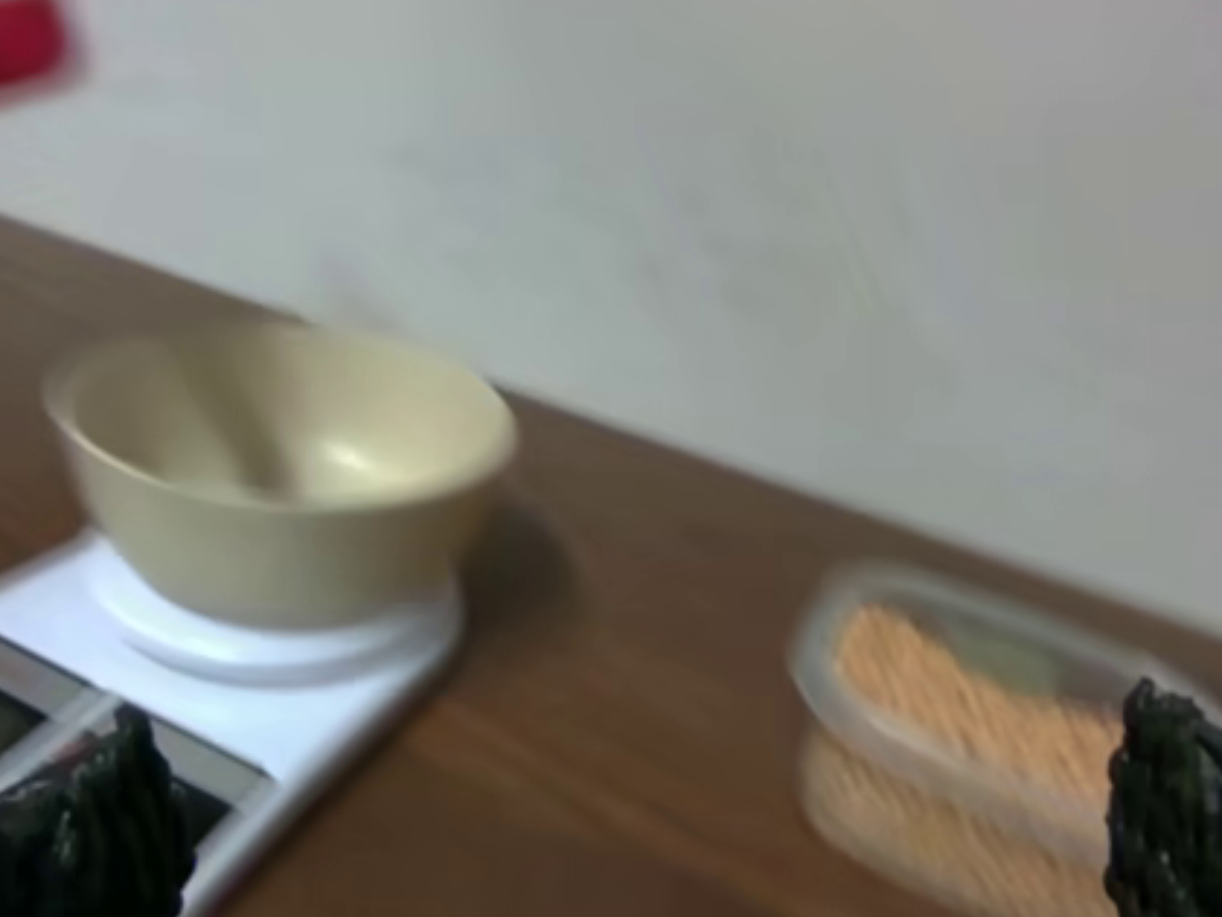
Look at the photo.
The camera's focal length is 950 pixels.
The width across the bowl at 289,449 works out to 5.6 inches.
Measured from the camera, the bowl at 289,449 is 17.0 inches away.
